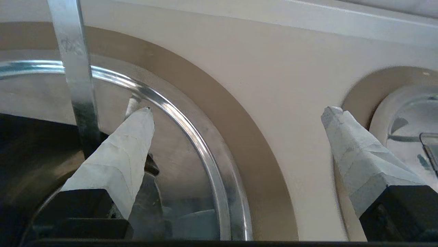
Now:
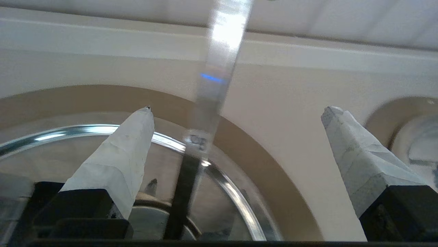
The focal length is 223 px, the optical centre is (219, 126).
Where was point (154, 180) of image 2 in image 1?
hidden
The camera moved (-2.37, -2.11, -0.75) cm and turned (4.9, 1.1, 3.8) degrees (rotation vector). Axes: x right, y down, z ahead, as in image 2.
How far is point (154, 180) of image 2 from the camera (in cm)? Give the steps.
Match in image 1: hidden, so can't triangulate
Depth by eye ≈ 16.5 cm
